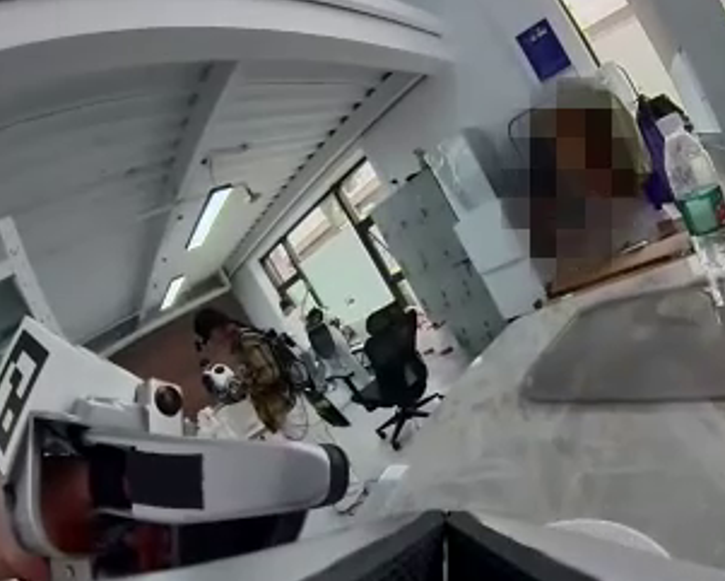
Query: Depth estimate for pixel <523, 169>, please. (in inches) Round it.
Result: About 112 in
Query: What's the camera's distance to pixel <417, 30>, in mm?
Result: About 2842 mm
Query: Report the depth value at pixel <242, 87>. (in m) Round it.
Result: About 2.53 m
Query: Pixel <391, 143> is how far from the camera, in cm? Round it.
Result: About 375 cm
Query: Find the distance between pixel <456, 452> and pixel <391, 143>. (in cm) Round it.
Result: About 379 cm
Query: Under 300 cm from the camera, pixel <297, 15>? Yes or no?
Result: Yes
